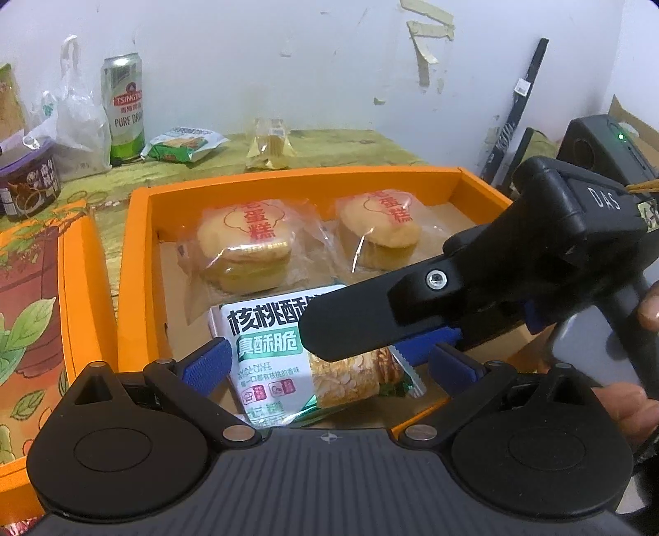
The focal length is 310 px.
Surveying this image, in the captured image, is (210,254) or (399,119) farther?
(399,119)

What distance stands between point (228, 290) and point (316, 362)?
0.09 meters

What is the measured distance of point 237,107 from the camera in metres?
0.46

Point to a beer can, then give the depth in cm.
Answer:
(123, 107), 31.2 cm

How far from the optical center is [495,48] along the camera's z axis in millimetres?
581

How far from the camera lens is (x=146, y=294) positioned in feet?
0.46

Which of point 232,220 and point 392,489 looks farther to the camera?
point 232,220

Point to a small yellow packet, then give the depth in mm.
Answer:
(270, 139), 363 mm

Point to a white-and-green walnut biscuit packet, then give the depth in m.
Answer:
(268, 351), 0.143 m

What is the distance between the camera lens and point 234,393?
0.488 ft

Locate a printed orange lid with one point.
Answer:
(29,309)

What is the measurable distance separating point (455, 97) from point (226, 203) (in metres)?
0.69

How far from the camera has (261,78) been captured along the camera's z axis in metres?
0.44

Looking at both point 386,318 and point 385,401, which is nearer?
point 386,318

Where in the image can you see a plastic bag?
(78,123)

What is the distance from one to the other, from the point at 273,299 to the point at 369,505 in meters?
0.13

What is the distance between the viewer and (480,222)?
34.5 cm

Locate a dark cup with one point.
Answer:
[29,185]

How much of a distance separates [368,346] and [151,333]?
10.5 cm

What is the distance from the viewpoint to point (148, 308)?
136 millimetres

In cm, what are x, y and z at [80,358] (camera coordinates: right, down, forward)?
(-12.5, 4.4, 11.4)

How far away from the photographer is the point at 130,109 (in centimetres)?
32.2

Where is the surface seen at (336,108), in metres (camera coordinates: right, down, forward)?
(0.015, -0.313, 0.546)
